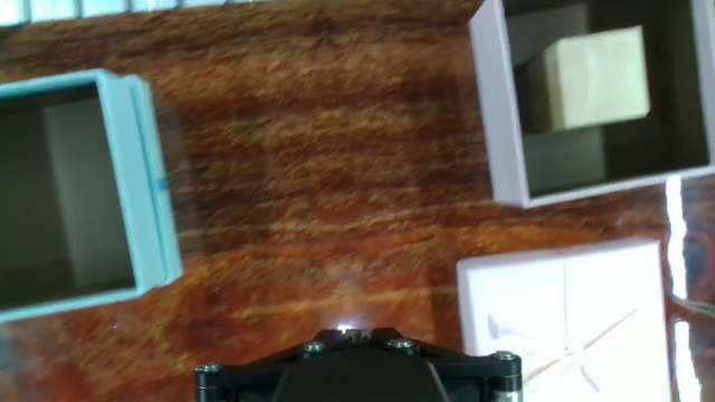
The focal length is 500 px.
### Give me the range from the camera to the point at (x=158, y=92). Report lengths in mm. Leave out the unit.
404

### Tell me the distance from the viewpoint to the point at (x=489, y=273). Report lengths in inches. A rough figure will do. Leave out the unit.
15

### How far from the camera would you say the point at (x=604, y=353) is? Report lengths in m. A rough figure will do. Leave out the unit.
0.39

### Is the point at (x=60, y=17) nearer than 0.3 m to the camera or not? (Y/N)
N

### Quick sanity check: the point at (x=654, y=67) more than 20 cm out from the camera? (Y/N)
Y

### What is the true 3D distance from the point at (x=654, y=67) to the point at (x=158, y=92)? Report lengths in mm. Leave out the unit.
402

